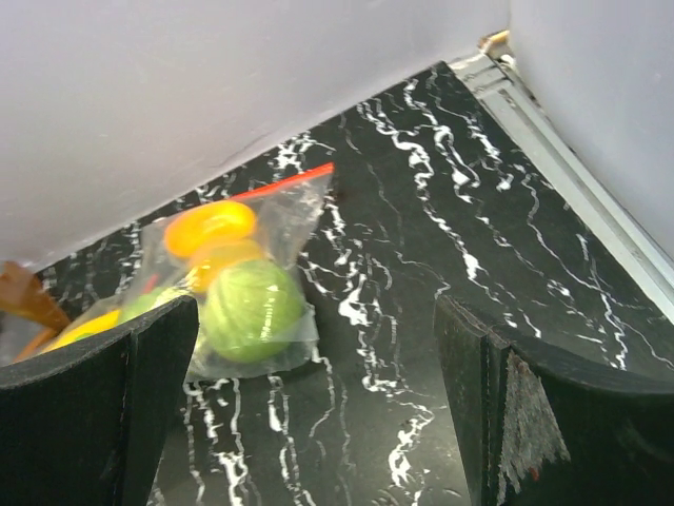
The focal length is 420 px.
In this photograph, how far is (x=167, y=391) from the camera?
0.12m

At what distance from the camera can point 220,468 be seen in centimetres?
38.9

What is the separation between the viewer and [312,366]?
0.41 m

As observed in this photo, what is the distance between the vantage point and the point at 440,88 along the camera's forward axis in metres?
0.54

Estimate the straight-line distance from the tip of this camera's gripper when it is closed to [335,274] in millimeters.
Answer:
302

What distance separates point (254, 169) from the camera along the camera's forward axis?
0.58 meters

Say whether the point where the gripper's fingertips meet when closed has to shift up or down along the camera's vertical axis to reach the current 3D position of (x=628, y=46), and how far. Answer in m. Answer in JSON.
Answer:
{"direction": "up", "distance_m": 0.191}

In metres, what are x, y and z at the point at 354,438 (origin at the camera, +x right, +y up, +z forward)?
(0.015, -0.159, 0.362)

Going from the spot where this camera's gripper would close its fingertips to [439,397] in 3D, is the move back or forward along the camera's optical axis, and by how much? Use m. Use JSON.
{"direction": "forward", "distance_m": 0.206}

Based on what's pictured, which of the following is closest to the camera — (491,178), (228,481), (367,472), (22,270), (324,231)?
(367,472)

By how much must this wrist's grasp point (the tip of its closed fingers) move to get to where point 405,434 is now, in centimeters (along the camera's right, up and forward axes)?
(6.6, -13.4, 20.0)

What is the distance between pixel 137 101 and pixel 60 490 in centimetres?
52.8

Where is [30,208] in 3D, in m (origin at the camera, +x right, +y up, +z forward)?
(-0.432, 0.068, 0.574)

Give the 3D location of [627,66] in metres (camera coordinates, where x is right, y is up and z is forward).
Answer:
(0.246, 0.161, 0.348)

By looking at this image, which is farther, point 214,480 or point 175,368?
point 214,480

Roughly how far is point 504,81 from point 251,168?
0.35 meters

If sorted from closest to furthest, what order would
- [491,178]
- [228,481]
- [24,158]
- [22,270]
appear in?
[228,481] → [491,178] → [24,158] → [22,270]

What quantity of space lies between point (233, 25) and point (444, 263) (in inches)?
14.03

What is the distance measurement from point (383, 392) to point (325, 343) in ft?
0.25

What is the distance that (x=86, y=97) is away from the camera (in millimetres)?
485

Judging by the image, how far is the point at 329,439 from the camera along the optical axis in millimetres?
370

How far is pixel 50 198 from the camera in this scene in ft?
1.87

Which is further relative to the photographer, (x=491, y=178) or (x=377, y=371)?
(x=491, y=178)

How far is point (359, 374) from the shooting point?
38.9 centimetres

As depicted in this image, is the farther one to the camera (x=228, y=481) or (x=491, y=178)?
(x=491, y=178)

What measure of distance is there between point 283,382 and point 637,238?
0.36 metres

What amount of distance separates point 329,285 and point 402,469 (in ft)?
0.63
